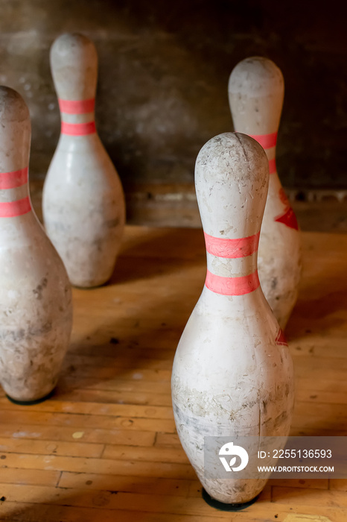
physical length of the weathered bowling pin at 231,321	36 cm
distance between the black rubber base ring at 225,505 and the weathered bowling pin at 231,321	21 cm
